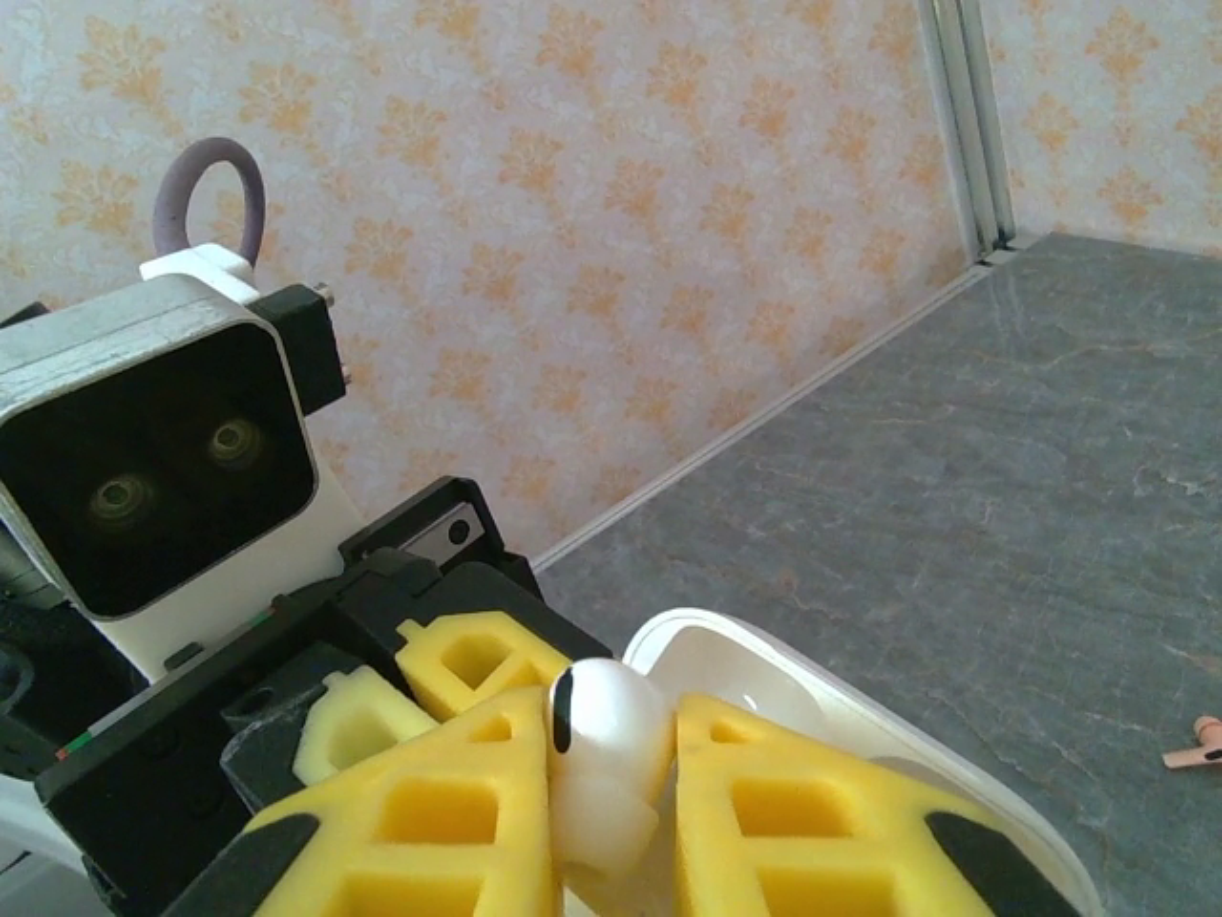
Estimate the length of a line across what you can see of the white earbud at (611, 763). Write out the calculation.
Real span ≈ 2.2 cm
Endpoints: (611, 660), (611, 875)
Span in the image = 875 - 660 = 215 px
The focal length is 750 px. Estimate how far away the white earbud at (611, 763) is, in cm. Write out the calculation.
Distance from the camera = focal length · real span / span in the image = 750 · 2.2 / 215 = 7.7 cm
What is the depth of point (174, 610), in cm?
14.3
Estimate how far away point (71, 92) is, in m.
0.487
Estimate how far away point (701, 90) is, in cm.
63.5
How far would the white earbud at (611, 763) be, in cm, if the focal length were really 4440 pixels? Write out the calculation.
Distance from the camera = focal length · real span / span in the image = 4440 · 2.2 / 215 = 45.4 cm
